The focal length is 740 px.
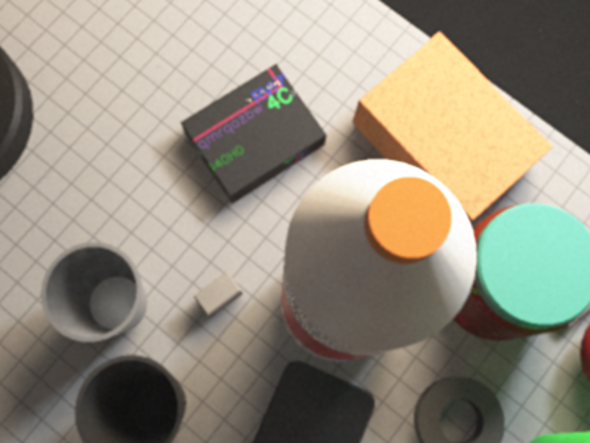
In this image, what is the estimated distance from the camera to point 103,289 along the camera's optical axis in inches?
22.14

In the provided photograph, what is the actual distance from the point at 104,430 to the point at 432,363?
24.2 centimetres

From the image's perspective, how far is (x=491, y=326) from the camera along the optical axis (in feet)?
1.639

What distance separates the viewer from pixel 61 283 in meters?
0.506

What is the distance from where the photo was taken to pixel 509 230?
475 millimetres

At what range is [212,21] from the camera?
61.4cm

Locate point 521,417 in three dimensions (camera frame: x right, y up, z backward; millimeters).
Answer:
(168, -146, -555)

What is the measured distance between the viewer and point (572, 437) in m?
0.473

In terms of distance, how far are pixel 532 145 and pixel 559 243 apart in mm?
101

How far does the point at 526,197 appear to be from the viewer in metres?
0.590

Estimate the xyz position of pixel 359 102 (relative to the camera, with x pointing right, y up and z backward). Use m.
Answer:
(0.048, 0.088, -0.553)

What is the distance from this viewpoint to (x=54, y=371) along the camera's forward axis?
0.553m

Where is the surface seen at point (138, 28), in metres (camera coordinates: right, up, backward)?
(-0.129, 0.159, -0.611)

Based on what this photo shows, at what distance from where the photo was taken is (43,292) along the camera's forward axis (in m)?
0.483
